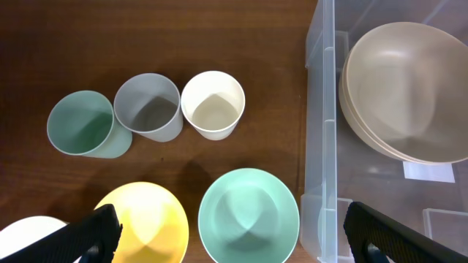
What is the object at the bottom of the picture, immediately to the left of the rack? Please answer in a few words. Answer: A green bowl
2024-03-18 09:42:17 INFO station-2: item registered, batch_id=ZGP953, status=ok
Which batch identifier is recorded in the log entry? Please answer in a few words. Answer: ZGP953
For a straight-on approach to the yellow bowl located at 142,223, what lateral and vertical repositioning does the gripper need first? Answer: Left 4.8 in, then down 7.0 in.
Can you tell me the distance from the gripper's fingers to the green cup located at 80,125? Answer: Roughly 11.9 in.
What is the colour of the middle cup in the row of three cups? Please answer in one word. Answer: Grey
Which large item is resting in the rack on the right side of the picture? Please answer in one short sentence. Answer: A large beige bowl is resting in the rack.
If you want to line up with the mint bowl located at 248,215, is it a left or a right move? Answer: Right.
